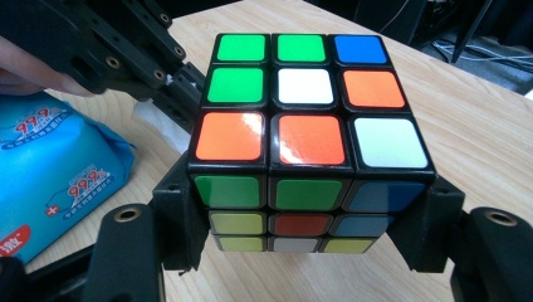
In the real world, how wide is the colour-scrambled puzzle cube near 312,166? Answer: I'd estimate 4.9 cm.
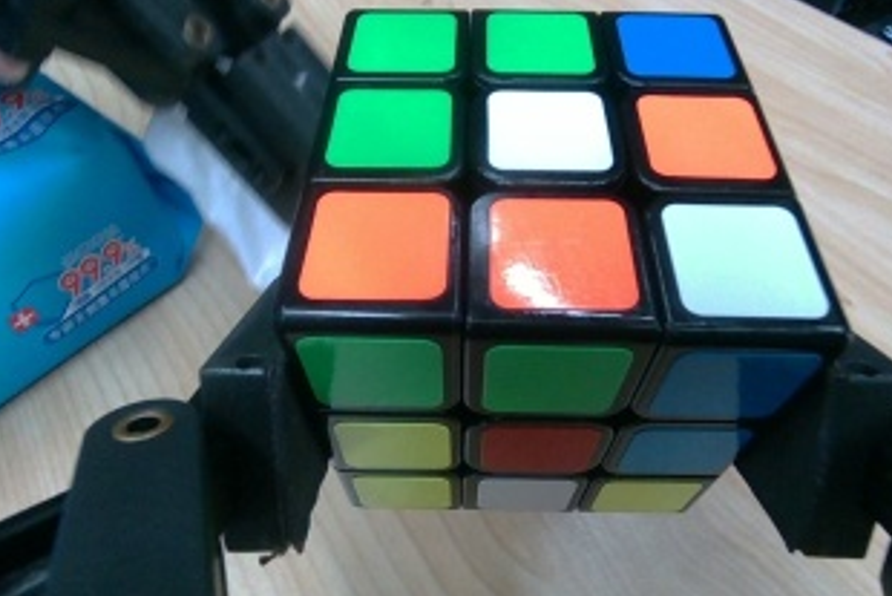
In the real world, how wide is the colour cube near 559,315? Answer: I'd estimate 4.9 cm.
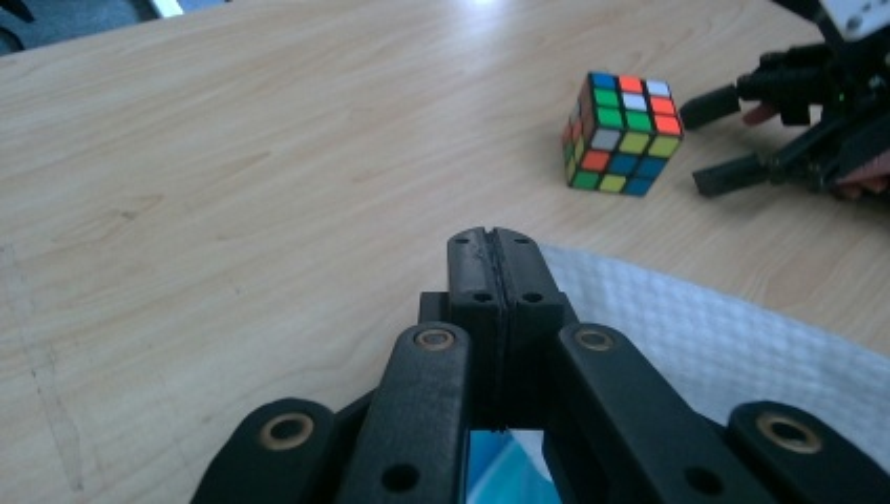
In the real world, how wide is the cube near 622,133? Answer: I'd estimate 7.6 cm.
